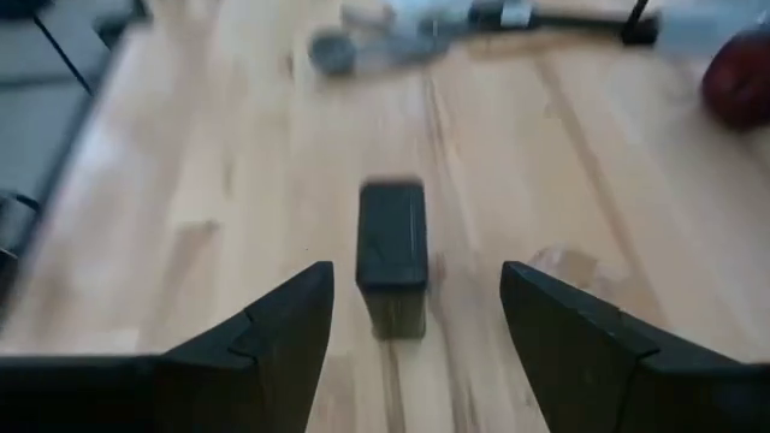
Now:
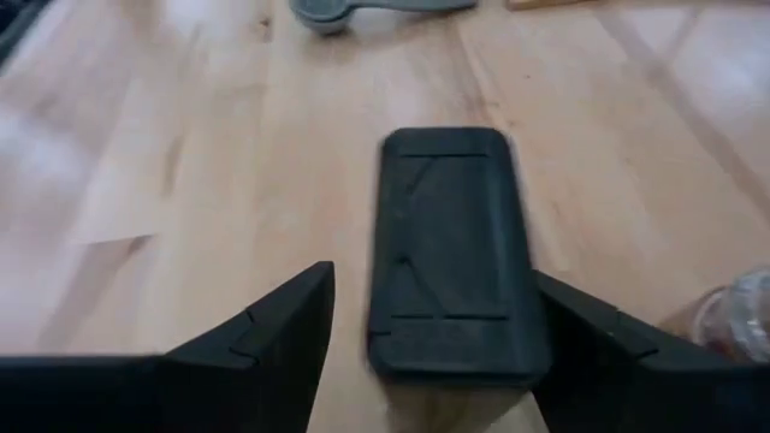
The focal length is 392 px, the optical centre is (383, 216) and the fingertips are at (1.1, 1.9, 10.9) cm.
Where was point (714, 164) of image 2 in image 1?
[586, 179]
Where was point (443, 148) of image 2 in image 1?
[390, 197]
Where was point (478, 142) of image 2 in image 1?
[408, 195]
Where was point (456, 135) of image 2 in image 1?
[397, 190]
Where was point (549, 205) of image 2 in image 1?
[473, 206]
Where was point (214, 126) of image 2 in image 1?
[257, 145]
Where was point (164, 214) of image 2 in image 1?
[227, 209]
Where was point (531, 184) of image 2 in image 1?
[464, 192]
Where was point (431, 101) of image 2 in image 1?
[406, 130]
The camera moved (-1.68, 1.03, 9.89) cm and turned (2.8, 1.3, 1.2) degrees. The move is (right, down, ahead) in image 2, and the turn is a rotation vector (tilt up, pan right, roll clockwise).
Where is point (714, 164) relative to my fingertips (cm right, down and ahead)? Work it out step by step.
Same point in image 1: (586, 179)
Lens distortion: small
Corrected for the turn = (586, 179) rotated by (-2.8, -1.3, -1.2) degrees = (574, 194)
Shift in x = 574 - 714 = -140 px
Pixels from centre = 574 - 383 = 191 px
Depth = (focal length * move right - pixels from centre * move ahead) / shift = (392 * (-1.68) - 191 * 9.89) / (-140) = (-658.56 - 1888.99) / (-140) = -2547.55 / (-140) = 18.2 cm
Right of the camera: about 15.6 cm
Down from the camera: about -2.5 cm
Offset = (right, down, depth) - fingertips = (15.6, -2.5, 18.2) - (1.1, 1.9, 10.9) = (14.5, -4.4, 7.3) cm
Is that point where the fingertips would close? no
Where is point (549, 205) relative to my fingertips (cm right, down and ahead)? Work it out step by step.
Same point in image 1: (473, 206)
Lens distortion: small
Corrected for the turn = (473, 206) rotated by (-2.8, -1.3, -1.2) degrees = (464, 223)
Shift in x = 464 - 549 = -85 px
Pixels from centre = 464 - 383 = 81 px
Depth = (focal length * move right - pixels from centre * move ahead) / shift = (392 * (-1.68) - 81 * 9.89) / (-85) = (-658.56 - 801.09) / (-85) = -1459.65 / (-85) = 17.2 cm
Right of the camera = (x - centre x) * depth / focal length = (549 - 383) * 17.2 / 392 = 7.3 cm
Down from the camera = (y - centre y) * depth / focal length = (205 - 216) * 17.2 / 392 = -0.5 cm
Offset = (right, down, depth) - fingertips = (7.3, -0.5, 17.2) - (1.1, 1.9, 10.9) = (6.2, -2.4, 6.3) cm
Is that point where the fingertips would close? no
